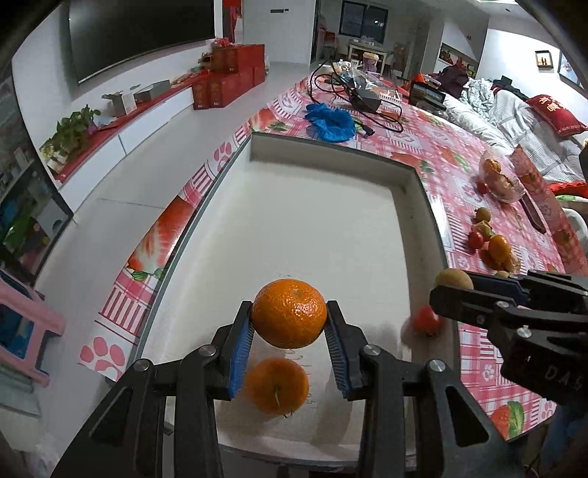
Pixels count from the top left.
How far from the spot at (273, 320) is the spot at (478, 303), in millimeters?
approximately 106 mm
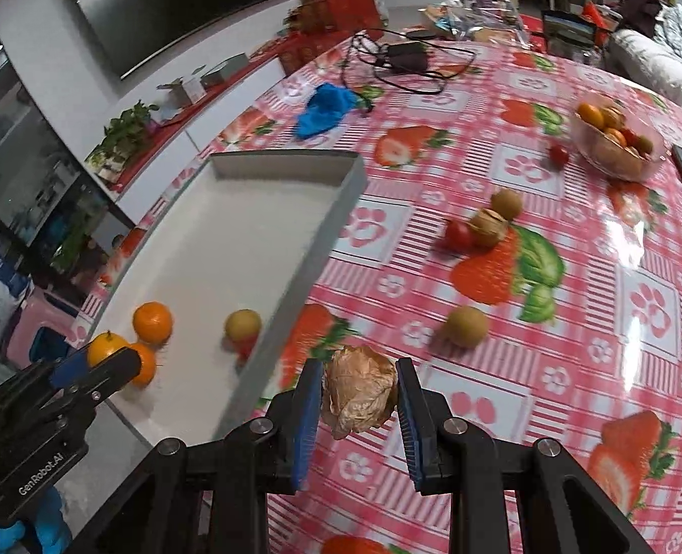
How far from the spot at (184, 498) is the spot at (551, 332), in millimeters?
approximately 210 mm
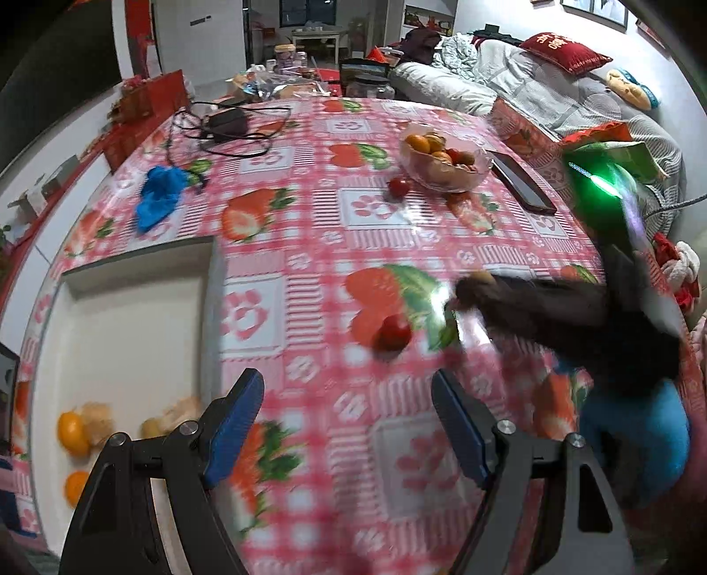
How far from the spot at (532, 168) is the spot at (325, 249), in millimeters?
approximately 460 mm
